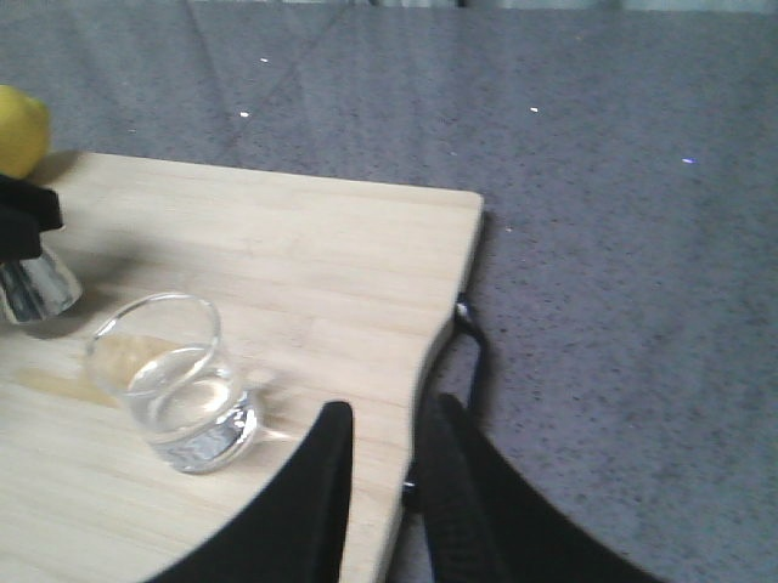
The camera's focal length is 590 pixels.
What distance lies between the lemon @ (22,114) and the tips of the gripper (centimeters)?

The gap is 38.8 cm.

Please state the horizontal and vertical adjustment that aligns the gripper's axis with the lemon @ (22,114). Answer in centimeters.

Go 23.6 cm to the left and 3.4 cm up.

